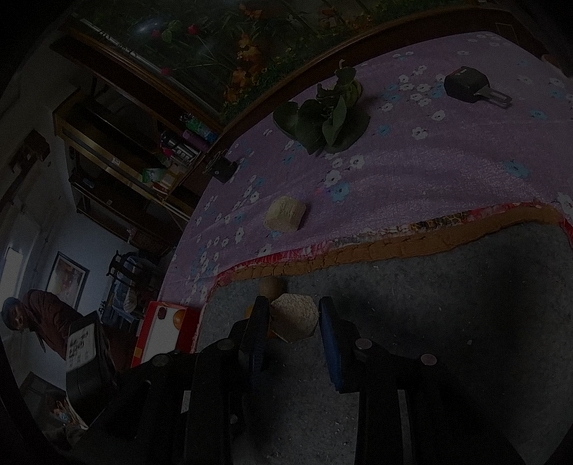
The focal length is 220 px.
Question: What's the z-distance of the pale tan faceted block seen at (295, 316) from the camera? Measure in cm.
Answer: approx. 10.9 centimetres

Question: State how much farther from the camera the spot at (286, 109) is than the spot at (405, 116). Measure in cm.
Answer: approx. 6.7 centimetres

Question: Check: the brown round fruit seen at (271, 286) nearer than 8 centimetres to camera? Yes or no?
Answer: no

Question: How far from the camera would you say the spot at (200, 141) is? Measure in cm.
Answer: approx. 138.0 centimetres

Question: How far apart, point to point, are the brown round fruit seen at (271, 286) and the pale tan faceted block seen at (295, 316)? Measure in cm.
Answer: approx. 8.3 centimetres

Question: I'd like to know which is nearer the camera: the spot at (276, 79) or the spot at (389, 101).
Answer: the spot at (389, 101)

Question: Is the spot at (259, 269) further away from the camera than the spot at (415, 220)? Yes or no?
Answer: yes

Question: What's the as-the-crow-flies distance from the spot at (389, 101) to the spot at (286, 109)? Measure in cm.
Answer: approx. 14.8 centimetres

